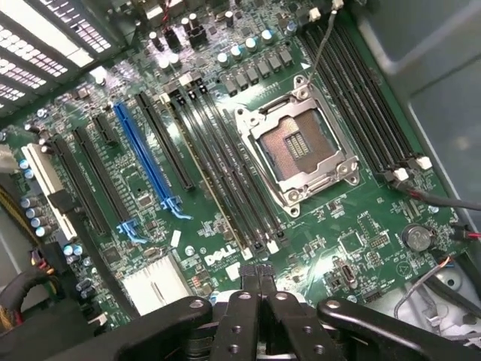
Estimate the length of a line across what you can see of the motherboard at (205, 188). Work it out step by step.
True span ≈ 30.3 cm
Opposite edges: (68, 263), (389, 89)
Apparent span = √((389 - 68)² + (263 - 89)²) = 365 px
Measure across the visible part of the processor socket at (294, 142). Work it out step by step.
True span ≈ 8.2 cm
Opposite edges: (272, 101), (321, 189)
Apparent span = √((321 - 272)² + (189 - 101)²) = 101 px
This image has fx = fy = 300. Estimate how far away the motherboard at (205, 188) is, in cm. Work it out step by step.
Depth = focal length · true span / apparent span = 300 · 30.3 / 365 = 24.9 cm
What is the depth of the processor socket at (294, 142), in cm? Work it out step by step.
Depth = focal length · true span / apparent span = 300 · 8.2 / 101 = 24.4 cm
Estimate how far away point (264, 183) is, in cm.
24.7
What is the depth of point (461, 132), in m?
0.201
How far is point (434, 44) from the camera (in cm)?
18.6
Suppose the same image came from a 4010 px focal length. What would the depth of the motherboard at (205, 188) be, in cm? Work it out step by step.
Depth = focal length · true span / apparent span = 4010 · 30.3 / 365 = 332.9 cm
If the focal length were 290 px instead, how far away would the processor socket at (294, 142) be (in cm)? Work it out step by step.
Depth = focal length · true span / apparent span = 290 · 8.2 / 101 = 23.5 cm
